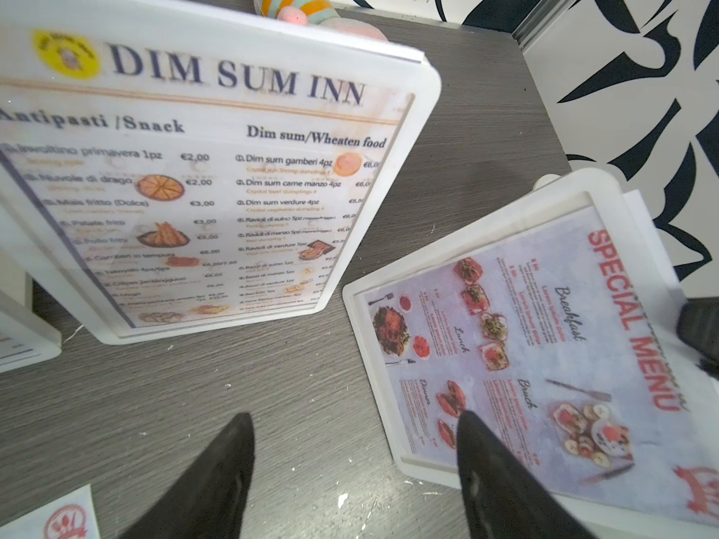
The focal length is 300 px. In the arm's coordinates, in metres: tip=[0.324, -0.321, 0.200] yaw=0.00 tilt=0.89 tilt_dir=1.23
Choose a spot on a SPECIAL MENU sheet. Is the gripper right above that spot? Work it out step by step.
SPECIAL MENU sheet: at (539, 355)
Spot straight below the gripper: (268, 396)
Error right in the image: about 0.126 m
Error up in the image: about 0.024 m
Image right, in the arm's axes = (cos(yaw), sin(yaw)) = (cos(0.00), sin(0.00)) = (1.000, 0.000)
Image up, in the arm's axes = (-sin(yaw), cos(yaw)) = (0.000, 1.000)
Move = error right * image right + error up * image up = 0.126 * (1.000, 0.000) + 0.024 * (0.000, 1.000) = (0.126, 0.024) m
Goal = tip + move = (0.324, -0.321) + (0.126, 0.024) = (0.450, -0.297) m
Length of the move = sqrt(0.126^2 + 0.024^2) = 0.128 m
Lined up (within 0.02 m)? 0.128 >= 0.02, so no
